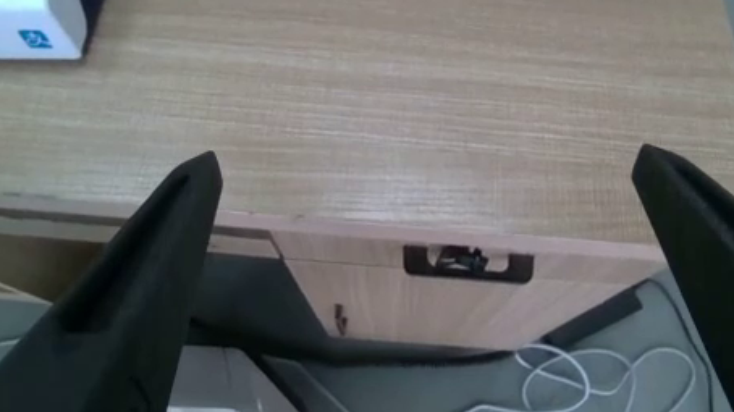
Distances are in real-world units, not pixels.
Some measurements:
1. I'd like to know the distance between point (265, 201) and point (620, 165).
Roughly 256 mm in a straight line.
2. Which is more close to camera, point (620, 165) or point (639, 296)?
That would be point (620, 165).
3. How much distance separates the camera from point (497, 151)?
About 378 mm.
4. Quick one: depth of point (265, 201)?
Approximately 361 mm.
